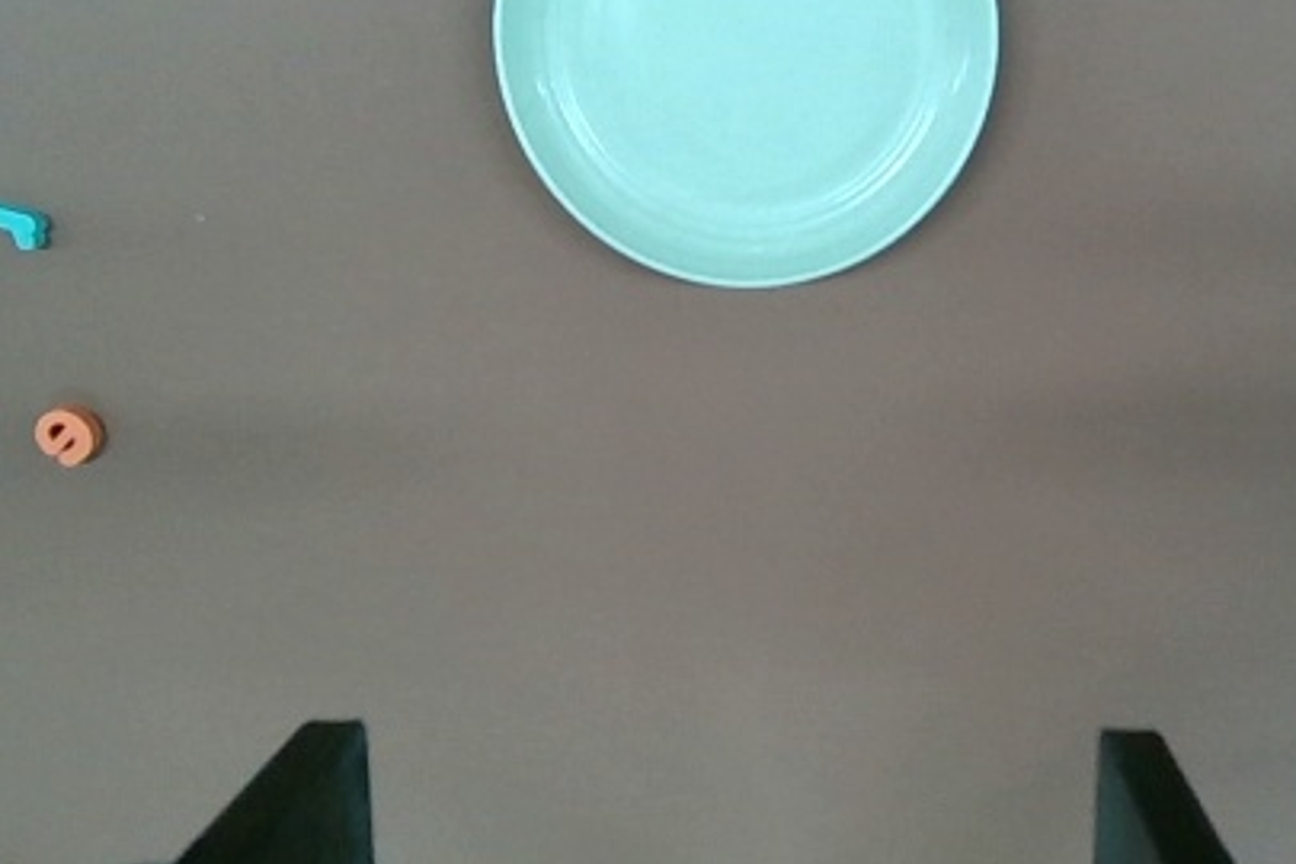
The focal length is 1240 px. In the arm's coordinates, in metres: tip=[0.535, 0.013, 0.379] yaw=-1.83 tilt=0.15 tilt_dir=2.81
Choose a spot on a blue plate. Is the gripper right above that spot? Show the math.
Blue plate: pixel (744, 11)
Spot straight below the gripper: (801, 216)
Offset right in the picture ≈ -0.021 m
Offset up in the picture ≈ 0.084 m
Picture right, in the arm's axes = (cos(yaw), sin(yaw)) = (cos(-1.83), sin(-1.83)) = (-0.256, -0.967)
Picture up, in the arm's axes = (-sin(yaw), cos(yaw)) = (0.967, -0.256)
Move = offset right · picture right + offset up · picture up = -0.021 · (-0.256, -0.967) + 0.084 · (0.967, -0.256) = (0.087, -0.001) m
New position = tip + move = (0.535, 0.013) + (0.087, -0.001) = (0.622, 0.012) m
Length of the move = √(0.087² + (-0.001)²) = 0.087 m
Lined up (within 0.02 m)? 0.087 ≥ 0.02, so no
